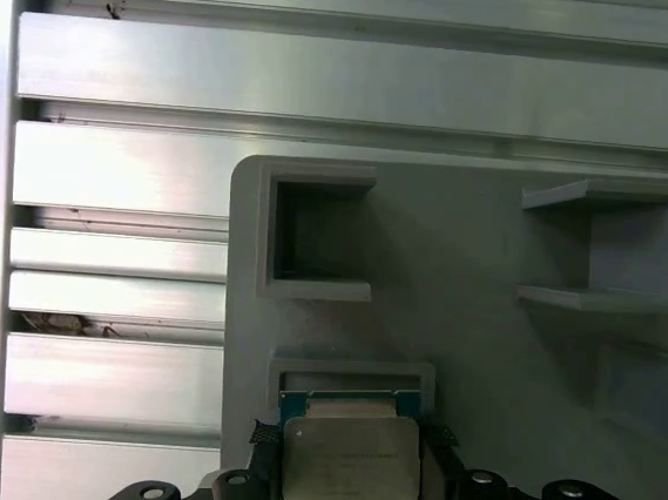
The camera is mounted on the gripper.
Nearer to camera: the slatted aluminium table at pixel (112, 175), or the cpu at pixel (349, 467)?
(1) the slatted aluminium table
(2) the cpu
2
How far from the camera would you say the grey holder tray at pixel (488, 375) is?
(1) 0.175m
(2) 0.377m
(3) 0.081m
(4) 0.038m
1
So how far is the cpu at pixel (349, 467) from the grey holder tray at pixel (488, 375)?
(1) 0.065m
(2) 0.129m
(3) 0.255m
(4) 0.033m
1
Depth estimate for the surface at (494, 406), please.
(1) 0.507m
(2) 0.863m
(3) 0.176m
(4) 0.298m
3
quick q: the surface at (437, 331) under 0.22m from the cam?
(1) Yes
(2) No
1
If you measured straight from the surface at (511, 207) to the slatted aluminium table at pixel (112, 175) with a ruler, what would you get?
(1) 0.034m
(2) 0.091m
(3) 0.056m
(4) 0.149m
4
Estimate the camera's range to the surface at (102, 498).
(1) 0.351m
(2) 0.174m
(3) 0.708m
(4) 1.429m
2
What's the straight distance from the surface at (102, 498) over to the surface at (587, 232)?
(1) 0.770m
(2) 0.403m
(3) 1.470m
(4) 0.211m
4
